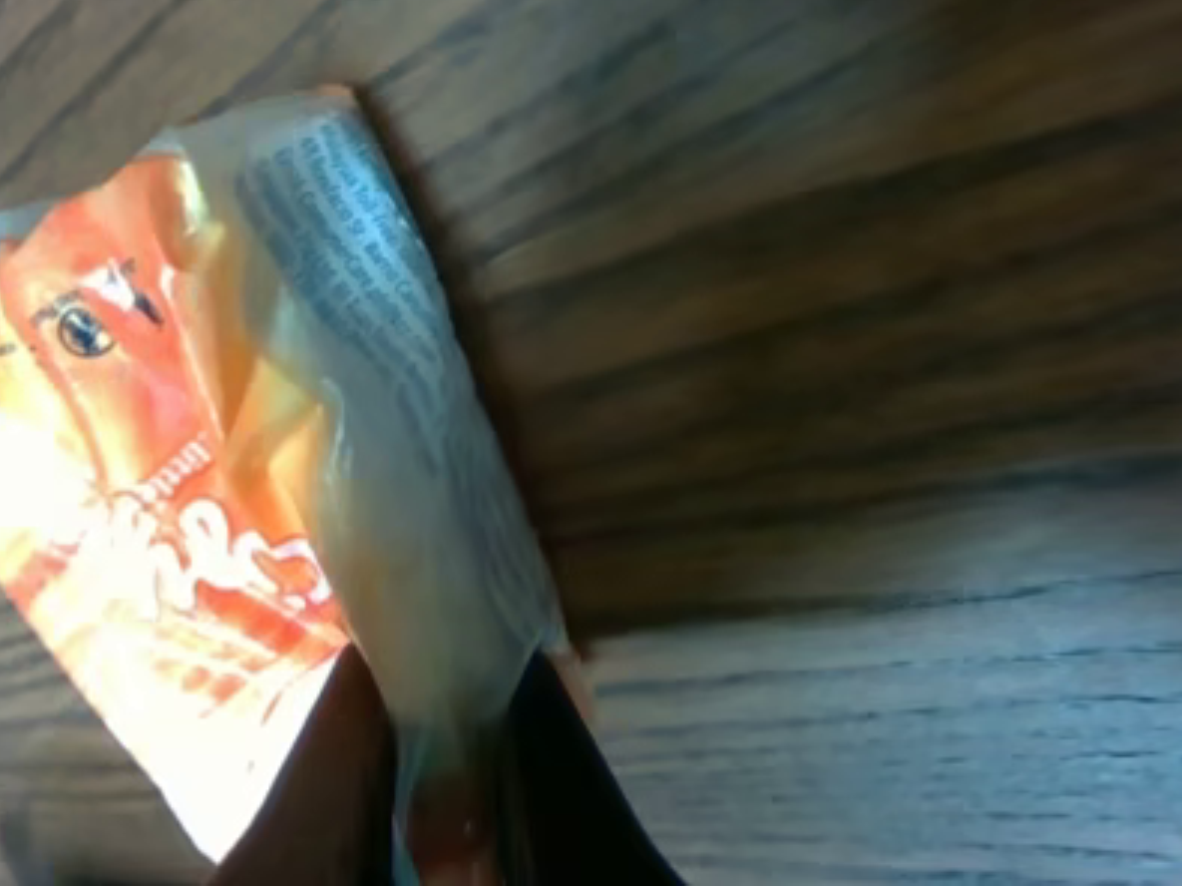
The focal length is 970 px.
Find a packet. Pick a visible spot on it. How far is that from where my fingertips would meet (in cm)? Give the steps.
Where the fingertips would meet: pixel (474, 700), depth ≈ 9.5 cm
Packet: pixel (169, 396), depth ≈ 8.1 cm
Ahead = object depth - fingertip depth = 8.1 - 9.5 = -1.4 cm
Right of the fingertips ≈ -2.5 cm
Down from the fingertips ≈ -3.0 cm
Straight-line distance = √(ahead² + right² + down²) = √((-1.4)² + (-2.5)² + (-3.0)²) = 4.1 cm
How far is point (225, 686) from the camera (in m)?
0.094
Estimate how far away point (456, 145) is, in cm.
8.5
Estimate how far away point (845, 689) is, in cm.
9.1
